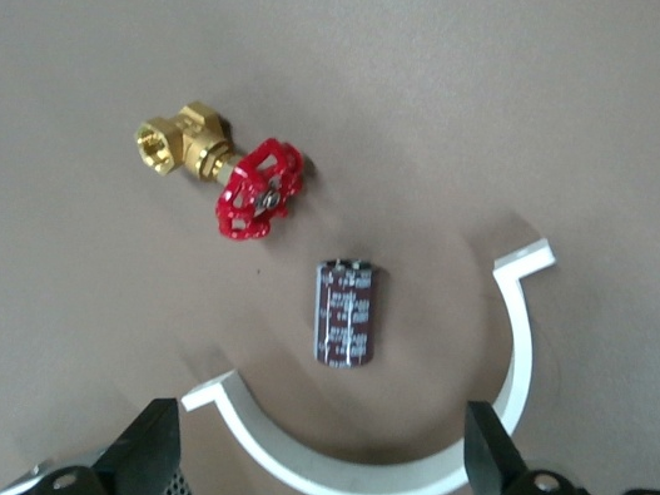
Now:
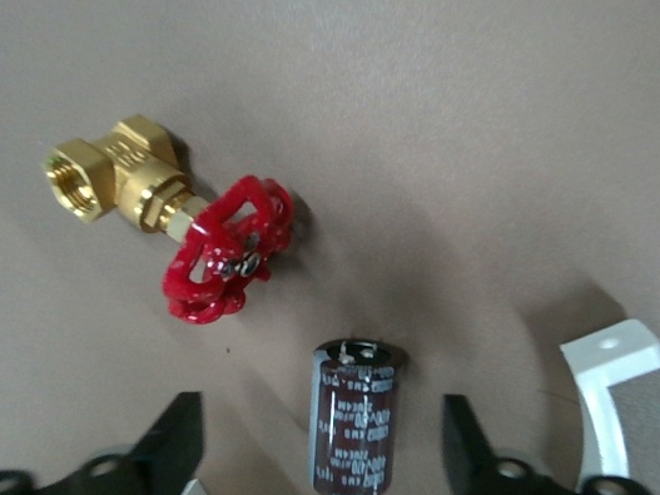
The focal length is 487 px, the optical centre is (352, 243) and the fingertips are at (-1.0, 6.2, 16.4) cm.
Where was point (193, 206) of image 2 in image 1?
[234, 160]
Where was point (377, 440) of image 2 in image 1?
[360, 322]
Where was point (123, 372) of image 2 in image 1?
[184, 287]
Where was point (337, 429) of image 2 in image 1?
[332, 313]
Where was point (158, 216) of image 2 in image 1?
[211, 169]
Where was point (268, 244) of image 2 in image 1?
[286, 188]
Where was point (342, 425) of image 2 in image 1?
[335, 310]
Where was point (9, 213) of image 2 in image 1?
[107, 172]
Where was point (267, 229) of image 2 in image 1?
[284, 176]
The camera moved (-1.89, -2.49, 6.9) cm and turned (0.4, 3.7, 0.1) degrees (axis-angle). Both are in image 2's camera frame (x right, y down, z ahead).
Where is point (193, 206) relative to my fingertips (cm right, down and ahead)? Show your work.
Same point in image 1: (234, 160)
Lens distortion: small
With the camera's turn undone = (234, 160) rotated by (-0.4, -3.7, -0.1) degrees = (200, 162)
Parallax in y = 162 - 206 = -44 px
Pixels from centre = 162 - 243 = -81 px
Depth = (focal length * move down - pixels from centre * move ahead) / parallax = (487 * (-2.49) - (-81) * 6.9) / (-44) = (-1212.63 - (-558.9)) / (-44) = -653.73 / (-44) = 14.9 cm
Right of the camera = (x - centre x) * depth / focal length = (193 - 352) * 14.9 / 487 = -4.9 cm
Down from the camera = (y - centre y) * depth / focal length = (206 - 243) * 14.9 / 487 = -1.1 cm
Offset = (right, down, depth) - fingertips = (-4.9, -1.1, 14.9) - (-1.0, 6.2, 16.4) = (-3.9, -7.3, -1.5) cm
Between the fingers? no
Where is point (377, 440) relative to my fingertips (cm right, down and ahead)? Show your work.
Same point in image 1: (360, 322)
Lens distortion: small
With the camera's turn undone = (360, 322) rotated by (-0.4, -3.7, -0.1) degrees = (329, 326)
Parallax in y = 326 - 440 = -114 px
Pixels from centre = 326 - 243 = 83 px
Depth = (focal length * move down - pixels from centre * move ahead) / parallax = (487 * (-2.49) - 83 * 6.9) / (-114) = (-1212.63 - 572.7) / (-114) = -1785.33 / (-114) = 15.7 cm
Right of the camera = (x - centre x) * depth / focal length = (377 - 352) * 15.7 / 487 = 0.8 cm
Down from the camera = (y - centre y) * depth / focal length = (440 - 243) * 15.7 / 487 = 6.4 cm
Offset = (right, down, depth) - fingertips = (0.8, 6.4, 15.7) - (-1.0, 6.2, 16.4) = (1.8, 0.2, -0.7) cm
Between the fingers? yes
